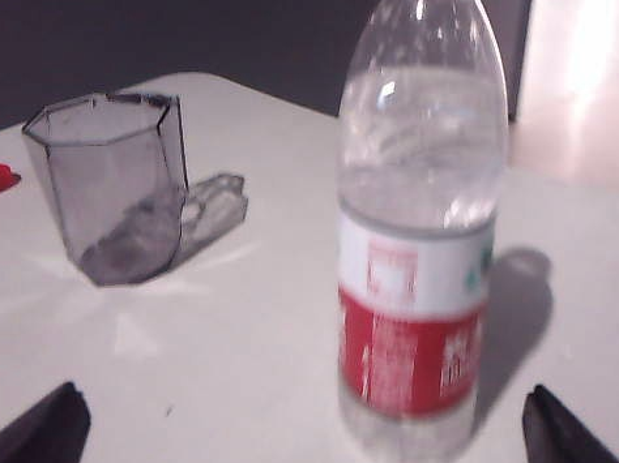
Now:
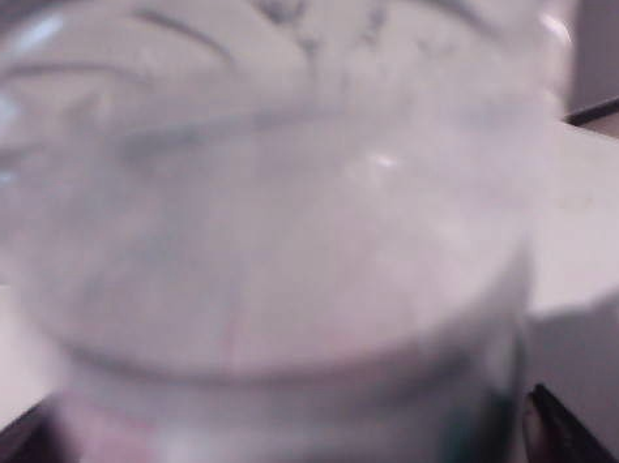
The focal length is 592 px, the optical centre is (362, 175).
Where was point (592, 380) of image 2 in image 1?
[499, 295]
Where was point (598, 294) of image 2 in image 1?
[497, 253]
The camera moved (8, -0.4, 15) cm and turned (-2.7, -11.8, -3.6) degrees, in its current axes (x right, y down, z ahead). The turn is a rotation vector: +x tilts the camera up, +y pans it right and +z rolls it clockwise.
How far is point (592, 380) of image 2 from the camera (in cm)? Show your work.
Match in image 1: (499, 295)
Lens distortion: small
Without the rotation = (499, 295) rotated by (2.7, 11.8, 3.6) degrees = (626, 286)
Shift in y = 286 - 380 = -94 px
Pixels from centre = 286 - 175 = 111 px
Depth = (focal length · move down - pixels from centre · move ahead) / shift = (592 · (-0.4) - 111 · 15) / (-94) = (-236.8 - 1665) / (-94) = -1901.8 / (-94) = 20.2 cm
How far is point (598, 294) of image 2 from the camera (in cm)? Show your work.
Match in image 1: (497, 253)
Lens distortion: small
Without the rotation = (497, 253) rotated by (2.7, 11.8, 3.6) degrees = (628, 242)
Shift in y = 242 - 294 = -52 px
Pixels from centre = 242 - 175 = 67 px
Depth = (focal length · move down - pixels from centre · move ahead) / shift = (592 · (-0.4) - 67 · 15) / (-52) = (-236.8 - 1005) / (-52) = -1241.8 / (-52) = 23.9 cm
